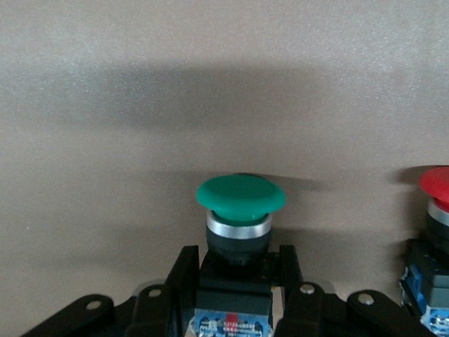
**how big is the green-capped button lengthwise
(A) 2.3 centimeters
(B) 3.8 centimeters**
(B)

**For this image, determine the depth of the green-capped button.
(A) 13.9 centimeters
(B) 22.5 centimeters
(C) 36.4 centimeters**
(A)

